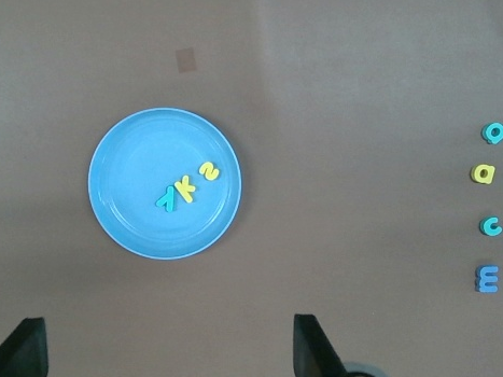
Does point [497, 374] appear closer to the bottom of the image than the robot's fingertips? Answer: Yes.
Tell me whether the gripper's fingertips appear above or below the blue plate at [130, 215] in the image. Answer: Below.
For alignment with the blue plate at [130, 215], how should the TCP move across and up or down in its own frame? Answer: Left 8.0 cm, down 3.9 cm.
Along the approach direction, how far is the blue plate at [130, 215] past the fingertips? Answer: 39.2 cm.
